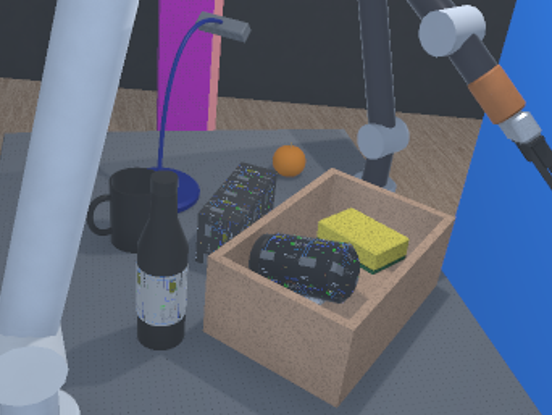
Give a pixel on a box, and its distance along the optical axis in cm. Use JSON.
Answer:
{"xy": [234, 207], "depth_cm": 100.1}

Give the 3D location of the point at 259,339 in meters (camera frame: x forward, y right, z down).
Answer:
(0.849, -0.021, 0.160)

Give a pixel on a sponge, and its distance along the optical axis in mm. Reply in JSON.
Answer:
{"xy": [365, 239], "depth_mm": 904}

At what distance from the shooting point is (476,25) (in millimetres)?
908

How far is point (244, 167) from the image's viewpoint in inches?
43.42

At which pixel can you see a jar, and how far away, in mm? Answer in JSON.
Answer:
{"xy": [307, 265], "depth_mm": 820}

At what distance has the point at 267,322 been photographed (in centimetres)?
82.8

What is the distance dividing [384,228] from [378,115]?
10.66 inches

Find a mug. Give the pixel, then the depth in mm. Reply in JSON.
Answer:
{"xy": [125, 207], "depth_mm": 987}

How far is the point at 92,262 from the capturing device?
1.00 m

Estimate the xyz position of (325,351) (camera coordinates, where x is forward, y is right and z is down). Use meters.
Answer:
(0.793, 0.055, 0.162)

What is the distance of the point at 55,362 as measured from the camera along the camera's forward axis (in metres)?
0.64

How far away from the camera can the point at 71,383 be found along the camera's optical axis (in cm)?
80.8

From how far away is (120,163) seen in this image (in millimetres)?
1243

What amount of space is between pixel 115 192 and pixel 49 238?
1.337ft

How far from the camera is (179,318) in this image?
0.86 m
